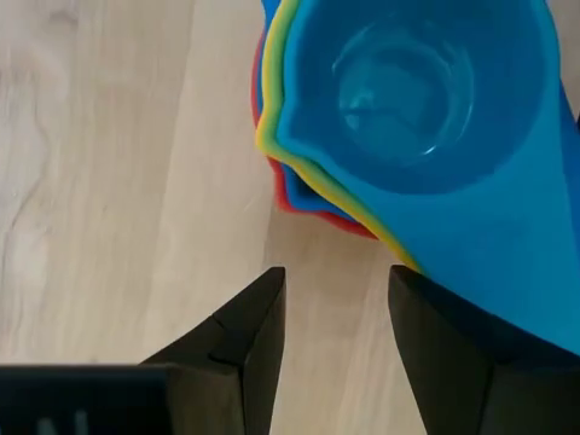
In terms of depth, which comes first from the camera: point (302, 338) or point (491, 352)? -> point (491, 352)
What's the range from the camera to point (533, 266) in meters? Digits only. -> 0.094
What's the camera depth reading for point (467, 154) in meters? Digits only. -> 0.101
